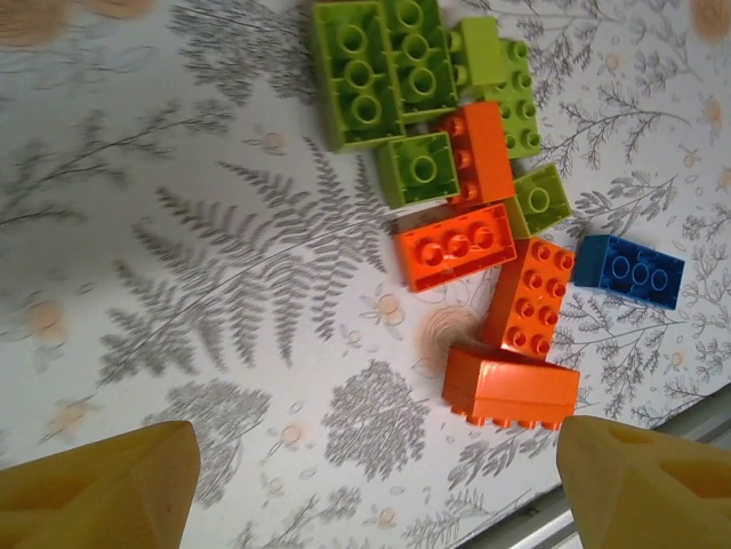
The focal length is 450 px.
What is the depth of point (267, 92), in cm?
21.2
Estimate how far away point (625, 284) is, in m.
0.264
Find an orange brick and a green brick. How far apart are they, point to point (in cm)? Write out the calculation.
Orange brick: at (521, 319), depth ≈ 23.9 cm
Green brick: at (417, 172), depth ≈ 22.1 cm
Difference across the image ≈ 9.5 cm
Depth difference = 23.9 - 22.1 = 1.8 cm
Total distance = √(difference across the image² + depth difference²) = √(9.5² + 1.8²) = 9.7 cm
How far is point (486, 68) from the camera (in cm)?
21.4
